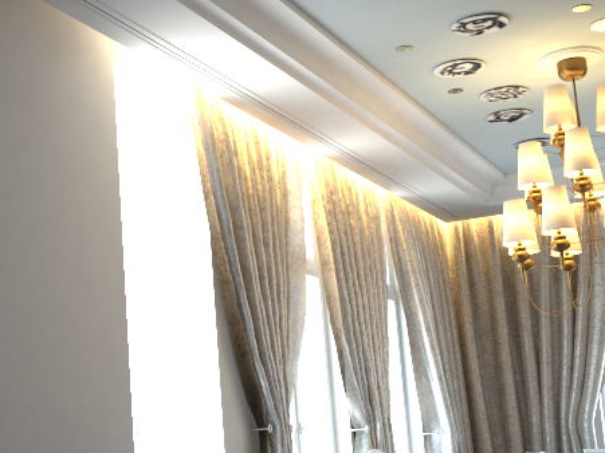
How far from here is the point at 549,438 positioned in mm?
14379

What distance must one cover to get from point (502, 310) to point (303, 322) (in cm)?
496

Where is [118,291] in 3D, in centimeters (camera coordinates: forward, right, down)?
(804, -125, 44)

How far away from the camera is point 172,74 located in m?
9.31

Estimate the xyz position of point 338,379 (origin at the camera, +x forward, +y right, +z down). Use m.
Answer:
(11.90, 0.36, 1.54)

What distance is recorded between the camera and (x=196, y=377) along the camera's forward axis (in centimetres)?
935

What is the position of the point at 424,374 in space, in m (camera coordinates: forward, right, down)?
(13.89, 1.40, 1.72)

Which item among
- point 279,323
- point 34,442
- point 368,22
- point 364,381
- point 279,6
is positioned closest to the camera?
point 34,442

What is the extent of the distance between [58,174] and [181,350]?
7.77ft

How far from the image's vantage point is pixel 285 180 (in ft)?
35.6

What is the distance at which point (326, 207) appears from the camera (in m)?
11.8

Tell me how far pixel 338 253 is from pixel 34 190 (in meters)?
4.92

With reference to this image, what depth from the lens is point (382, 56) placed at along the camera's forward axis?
382 inches

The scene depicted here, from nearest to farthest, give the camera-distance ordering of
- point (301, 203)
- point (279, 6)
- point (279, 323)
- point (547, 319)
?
point (279, 6)
point (279, 323)
point (301, 203)
point (547, 319)

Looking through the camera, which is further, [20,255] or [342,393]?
[342,393]

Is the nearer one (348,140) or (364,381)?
(348,140)

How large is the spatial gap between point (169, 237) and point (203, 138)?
85 cm

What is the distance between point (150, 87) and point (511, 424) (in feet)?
24.5

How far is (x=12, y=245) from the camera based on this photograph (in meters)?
6.98

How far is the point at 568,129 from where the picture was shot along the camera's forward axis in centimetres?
955

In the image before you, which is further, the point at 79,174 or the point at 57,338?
the point at 79,174

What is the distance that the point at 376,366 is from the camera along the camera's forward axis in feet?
39.7

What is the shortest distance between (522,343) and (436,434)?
1.74 meters
